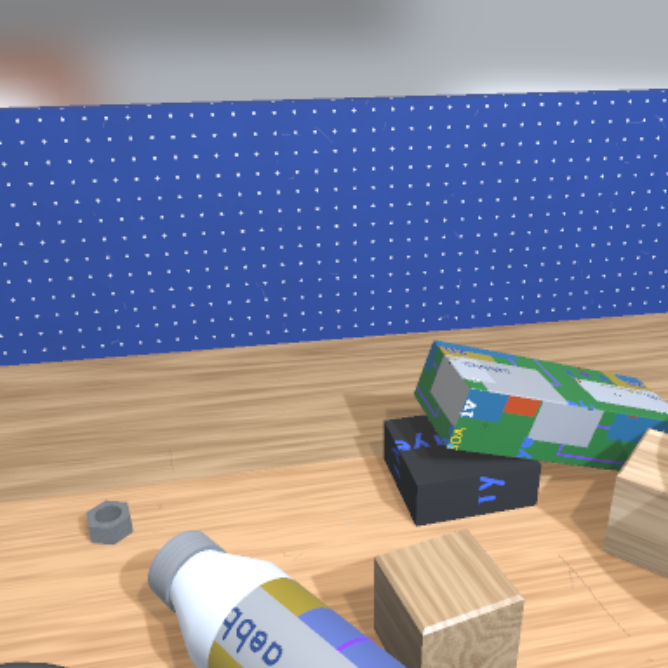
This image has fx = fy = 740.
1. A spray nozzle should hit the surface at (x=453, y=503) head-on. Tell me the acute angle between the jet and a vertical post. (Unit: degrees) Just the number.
90
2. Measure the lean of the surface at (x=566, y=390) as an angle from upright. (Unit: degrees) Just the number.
72
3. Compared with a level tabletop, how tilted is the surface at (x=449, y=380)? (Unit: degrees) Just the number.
71
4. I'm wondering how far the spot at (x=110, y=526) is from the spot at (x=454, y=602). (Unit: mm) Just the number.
172
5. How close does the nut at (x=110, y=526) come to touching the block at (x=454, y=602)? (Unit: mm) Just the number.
130
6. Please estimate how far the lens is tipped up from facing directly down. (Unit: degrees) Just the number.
64
